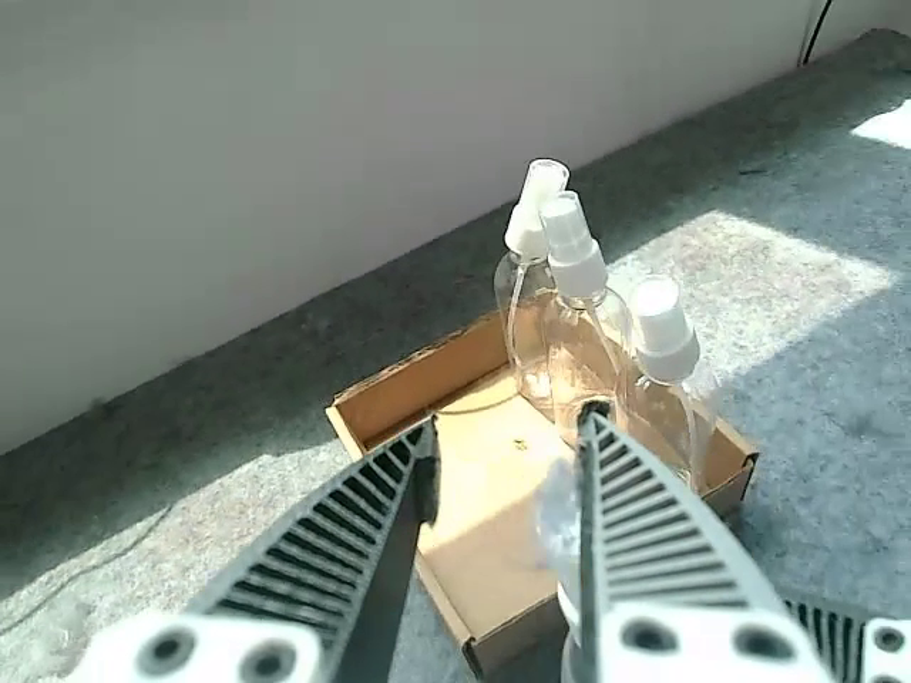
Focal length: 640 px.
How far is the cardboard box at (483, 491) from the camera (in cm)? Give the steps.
Physical span ≈ 15.7 cm
Endpoints: (408, 358), (561, 628)
Span in the image = √((561 − 408)² + (628 − 358)²) = 310 px
Distance from the camera = focal length × physical span / span in the image = 640 × 15.7 / 310 = 32.4 cm
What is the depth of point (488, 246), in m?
0.478
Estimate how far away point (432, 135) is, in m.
0.445
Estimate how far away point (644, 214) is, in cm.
47.1
